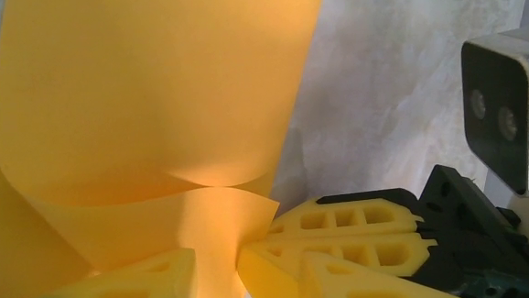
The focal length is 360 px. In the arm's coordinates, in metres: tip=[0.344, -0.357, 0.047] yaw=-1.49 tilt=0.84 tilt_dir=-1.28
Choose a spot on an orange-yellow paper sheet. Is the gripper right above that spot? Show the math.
Orange-yellow paper sheet: at (155, 38)
Where the gripper would land: (185, 228)
Error right in the image ≈ -0.003 m
Error up in the image ≈ 0.057 m
Image right, in the arm's axes = (cos(yaw), sin(yaw)) = (cos(-1.49), sin(-1.49)) = (0.081, -0.997)
Image up, in the arm's axes = (-sin(yaw), cos(yaw)) = (0.997, 0.081)
Move = error right × image right + error up × image up = -0.003 × (0.081, -0.997) + 0.057 × (0.997, 0.081) = (0.057, 0.008) m
Target = tip + move = (0.344, -0.357) + (0.057, 0.008) = (0.401, -0.349) m
Length of the move = √(0.057² + 0.008²) = 0.058 m
Lined up (within 0.02 m)? 0.058 ≥ 0.02, so no
